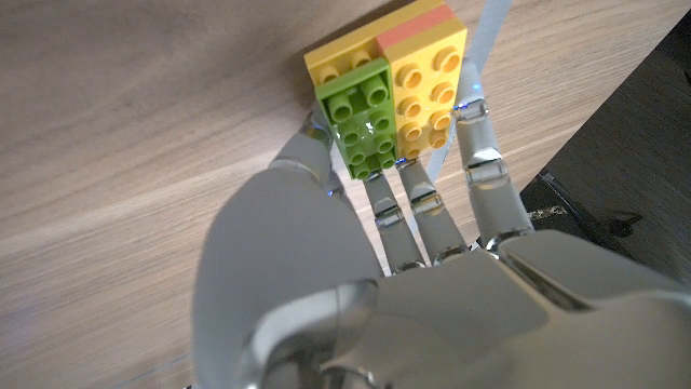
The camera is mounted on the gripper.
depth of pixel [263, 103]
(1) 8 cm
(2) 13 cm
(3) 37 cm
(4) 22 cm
2
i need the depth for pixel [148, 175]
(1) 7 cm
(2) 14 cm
2
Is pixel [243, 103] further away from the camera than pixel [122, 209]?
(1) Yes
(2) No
2
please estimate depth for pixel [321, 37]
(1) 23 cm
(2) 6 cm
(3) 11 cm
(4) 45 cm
3
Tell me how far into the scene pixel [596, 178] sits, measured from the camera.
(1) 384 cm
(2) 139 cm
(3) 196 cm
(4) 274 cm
2
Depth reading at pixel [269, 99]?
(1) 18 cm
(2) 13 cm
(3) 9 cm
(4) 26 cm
2
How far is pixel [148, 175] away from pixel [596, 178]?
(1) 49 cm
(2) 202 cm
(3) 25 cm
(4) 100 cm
2
